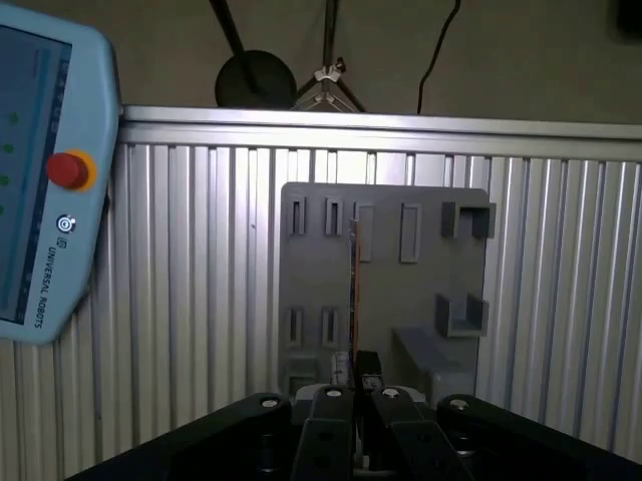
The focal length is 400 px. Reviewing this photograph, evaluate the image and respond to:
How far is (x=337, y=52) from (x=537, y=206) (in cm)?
100.7

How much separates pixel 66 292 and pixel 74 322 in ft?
0.18

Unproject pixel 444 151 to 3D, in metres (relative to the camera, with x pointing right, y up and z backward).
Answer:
(0.123, 0.093, -0.396)

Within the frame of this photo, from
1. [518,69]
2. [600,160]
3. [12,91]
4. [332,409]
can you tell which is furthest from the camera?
[518,69]

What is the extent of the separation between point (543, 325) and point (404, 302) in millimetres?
153

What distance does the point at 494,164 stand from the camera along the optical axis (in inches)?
15.71

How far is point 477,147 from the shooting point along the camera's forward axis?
0.40 metres

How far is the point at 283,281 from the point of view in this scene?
1.300ft

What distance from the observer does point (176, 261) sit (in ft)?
1.31

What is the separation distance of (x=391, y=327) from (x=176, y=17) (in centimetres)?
125.6

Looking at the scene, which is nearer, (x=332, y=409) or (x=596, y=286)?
(x=332, y=409)

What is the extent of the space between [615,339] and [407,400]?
0.42 metres

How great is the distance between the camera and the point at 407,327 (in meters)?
0.41

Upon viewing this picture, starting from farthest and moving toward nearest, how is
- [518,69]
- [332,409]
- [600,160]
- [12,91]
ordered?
[518,69] > [600,160] > [12,91] > [332,409]

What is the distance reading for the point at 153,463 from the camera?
0.264 ft

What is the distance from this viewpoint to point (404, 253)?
39.0 cm

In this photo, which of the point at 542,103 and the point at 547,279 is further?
the point at 542,103

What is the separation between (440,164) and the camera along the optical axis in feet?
1.30

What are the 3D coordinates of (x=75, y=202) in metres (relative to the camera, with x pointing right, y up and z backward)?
(-0.220, 0.038, -0.352)

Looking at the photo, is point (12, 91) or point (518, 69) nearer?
point (12, 91)

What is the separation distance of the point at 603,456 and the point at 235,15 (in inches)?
54.11

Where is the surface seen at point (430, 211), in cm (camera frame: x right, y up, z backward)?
(10.8, 3.3, -39.3)

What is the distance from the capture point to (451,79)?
124.5 cm
